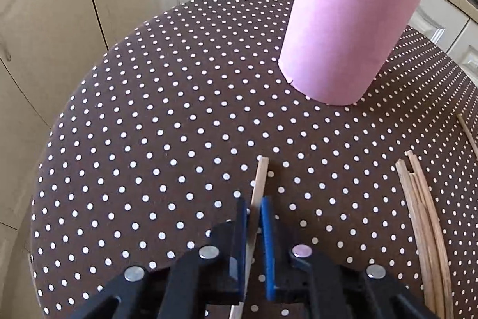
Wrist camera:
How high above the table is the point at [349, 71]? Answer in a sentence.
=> It's 3.4 cm up.
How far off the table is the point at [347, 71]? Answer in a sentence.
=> It's 3.4 cm up.
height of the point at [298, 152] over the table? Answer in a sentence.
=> It's 0.0 cm up.
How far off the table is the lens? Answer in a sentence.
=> It's 13.0 cm up.
